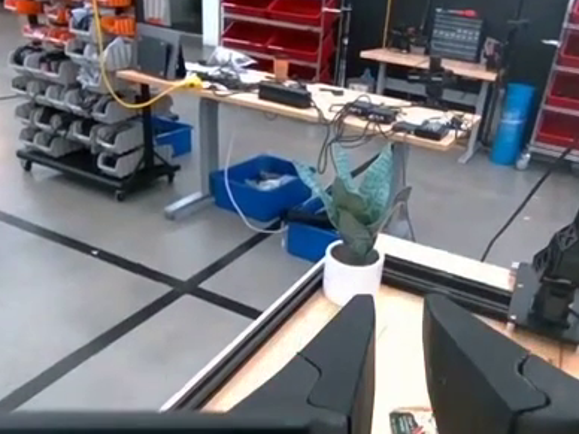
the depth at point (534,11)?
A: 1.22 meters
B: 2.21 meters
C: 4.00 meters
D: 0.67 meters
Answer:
C
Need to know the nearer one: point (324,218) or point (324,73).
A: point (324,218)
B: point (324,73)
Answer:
A
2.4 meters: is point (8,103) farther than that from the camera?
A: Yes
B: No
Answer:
A
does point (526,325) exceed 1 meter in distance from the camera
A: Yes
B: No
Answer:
B
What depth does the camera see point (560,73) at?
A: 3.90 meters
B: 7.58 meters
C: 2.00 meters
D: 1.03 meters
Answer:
A
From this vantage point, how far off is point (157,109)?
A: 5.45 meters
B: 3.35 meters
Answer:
B
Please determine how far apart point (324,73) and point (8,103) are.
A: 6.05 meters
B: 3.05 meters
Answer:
B
